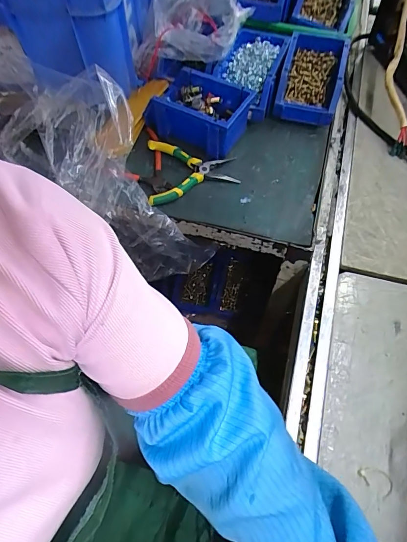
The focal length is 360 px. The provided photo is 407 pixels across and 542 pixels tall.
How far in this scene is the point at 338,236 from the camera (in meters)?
0.54

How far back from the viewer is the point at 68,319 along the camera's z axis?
198mm

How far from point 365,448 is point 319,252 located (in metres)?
0.26

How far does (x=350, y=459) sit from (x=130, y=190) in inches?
17.70

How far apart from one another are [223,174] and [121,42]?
0.27 meters

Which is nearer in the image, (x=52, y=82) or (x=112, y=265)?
(x=112, y=265)

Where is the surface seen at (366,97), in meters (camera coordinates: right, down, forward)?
(0.330, -0.352, 0.721)

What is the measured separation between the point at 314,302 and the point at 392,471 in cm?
20.9

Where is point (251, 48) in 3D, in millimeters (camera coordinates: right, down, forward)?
(83, -390, 621)

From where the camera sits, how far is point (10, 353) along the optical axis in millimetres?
186

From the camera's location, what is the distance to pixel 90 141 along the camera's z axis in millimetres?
560

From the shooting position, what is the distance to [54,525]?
0.25 meters

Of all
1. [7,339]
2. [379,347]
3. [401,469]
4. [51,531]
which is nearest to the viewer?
[7,339]

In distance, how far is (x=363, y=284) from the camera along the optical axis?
1.630 ft

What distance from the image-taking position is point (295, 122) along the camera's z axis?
24.28 inches

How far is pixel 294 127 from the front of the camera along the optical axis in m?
0.62

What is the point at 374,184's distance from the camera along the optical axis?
0.59 meters

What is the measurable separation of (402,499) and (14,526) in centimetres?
36.6

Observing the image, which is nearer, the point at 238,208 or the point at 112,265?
the point at 112,265

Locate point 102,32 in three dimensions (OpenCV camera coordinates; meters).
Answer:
(-0.152, -0.361, 0.536)

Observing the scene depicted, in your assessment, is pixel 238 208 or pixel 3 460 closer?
pixel 3 460

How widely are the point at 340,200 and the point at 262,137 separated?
0.557ft

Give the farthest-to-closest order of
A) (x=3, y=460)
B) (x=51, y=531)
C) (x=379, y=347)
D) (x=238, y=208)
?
(x=238, y=208)
(x=379, y=347)
(x=51, y=531)
(x=3, y=460)
